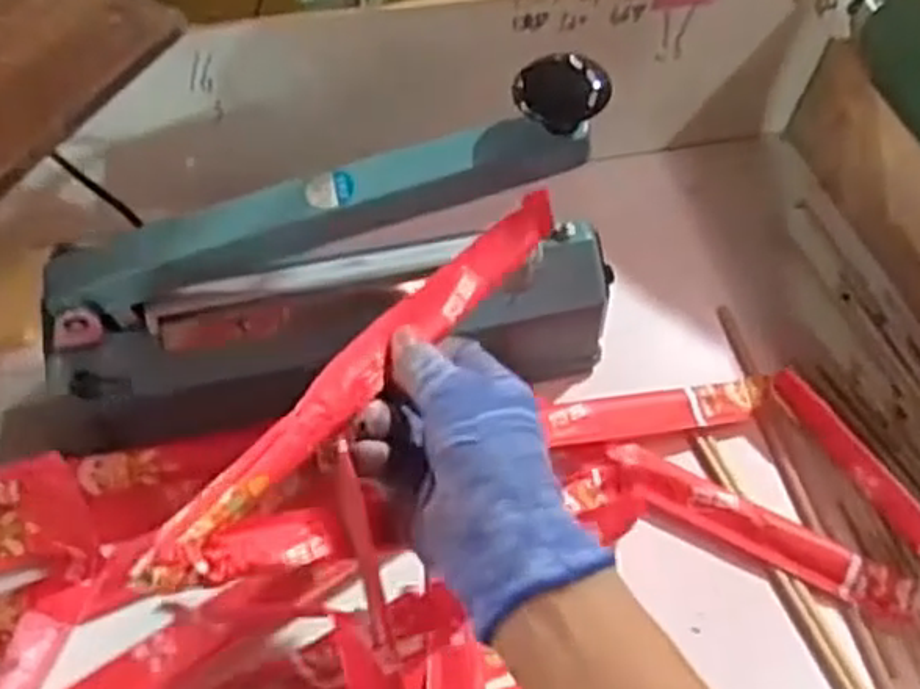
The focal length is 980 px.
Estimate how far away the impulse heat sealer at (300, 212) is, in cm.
49.8
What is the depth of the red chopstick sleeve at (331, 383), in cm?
41.0
